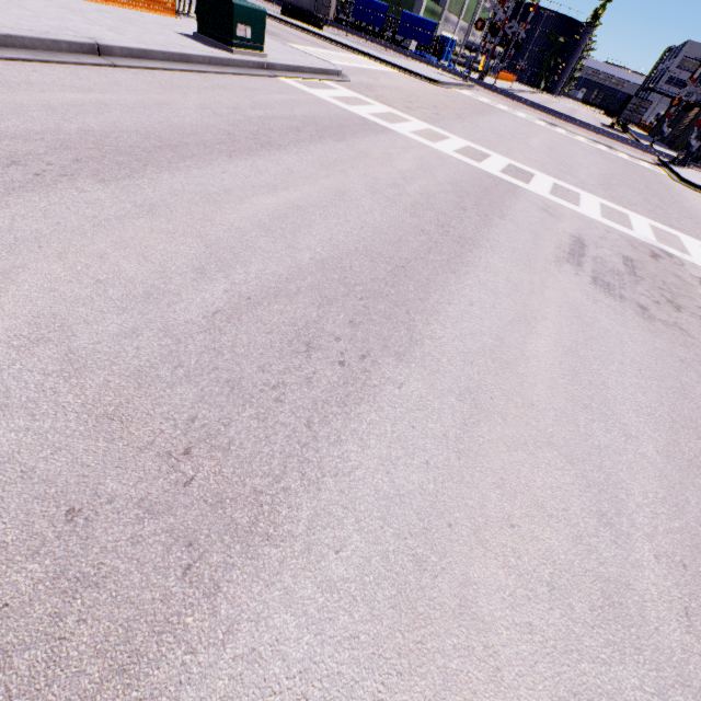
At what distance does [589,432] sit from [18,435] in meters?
4.03

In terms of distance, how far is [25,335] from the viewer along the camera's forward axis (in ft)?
7.45

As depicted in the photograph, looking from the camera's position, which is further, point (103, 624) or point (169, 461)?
point (169, 461)

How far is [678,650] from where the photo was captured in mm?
1966

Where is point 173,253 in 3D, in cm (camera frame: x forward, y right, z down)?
(328, -165, -91)

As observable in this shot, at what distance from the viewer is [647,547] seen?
2.39 metres

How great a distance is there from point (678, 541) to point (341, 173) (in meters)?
6.19

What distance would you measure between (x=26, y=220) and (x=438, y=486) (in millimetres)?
4031

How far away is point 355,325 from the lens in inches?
127

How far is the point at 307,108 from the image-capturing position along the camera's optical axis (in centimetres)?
873

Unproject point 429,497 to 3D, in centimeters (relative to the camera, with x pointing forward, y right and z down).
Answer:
(222, 50, 93)

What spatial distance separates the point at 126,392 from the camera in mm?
2178

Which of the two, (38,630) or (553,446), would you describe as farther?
(553,446)

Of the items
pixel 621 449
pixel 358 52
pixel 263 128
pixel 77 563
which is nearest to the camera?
pixel 77 563

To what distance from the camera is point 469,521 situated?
2.17 meters

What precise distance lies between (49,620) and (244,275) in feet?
8.65

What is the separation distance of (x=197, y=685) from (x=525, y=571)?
176 cm

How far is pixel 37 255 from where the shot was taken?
2.80m

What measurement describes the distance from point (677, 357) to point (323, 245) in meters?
4.71

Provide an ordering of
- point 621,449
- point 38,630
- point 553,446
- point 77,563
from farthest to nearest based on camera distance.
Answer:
point 621,449
point 553,446
point 77,563
point 38,630

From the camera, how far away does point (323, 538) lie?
189 centimetres

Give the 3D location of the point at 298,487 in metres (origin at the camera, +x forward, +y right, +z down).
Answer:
(2.04, -0.30, 0.80)

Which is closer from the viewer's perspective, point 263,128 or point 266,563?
point 266,563
